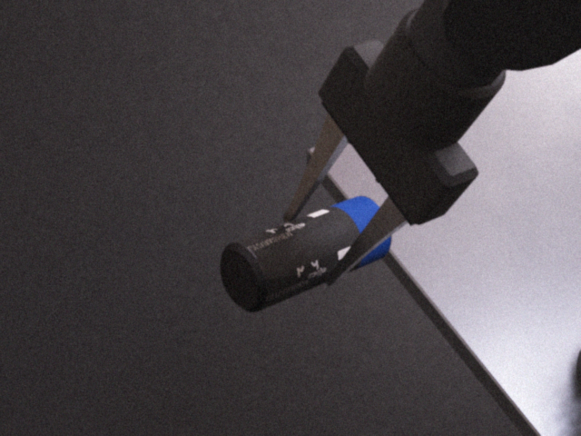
**The spot at pixel (418, 133) is it farther from camera than the can located at (296, 254)?**
No.

**Identify the one closer to the camera: the spot at pixel (480, 281) or the spot at pixel (484, 8).**
spot at pixel (484, 8)

**how much further back is the spot at pixel (184, 367) compared to the spot at pixel (379, 257)
(Unit: centimetres) Leave out the unit.**
89.3

**how about the spot at pixel (398, 434), is it farther than 100 centimeters from the camera**
Yes.

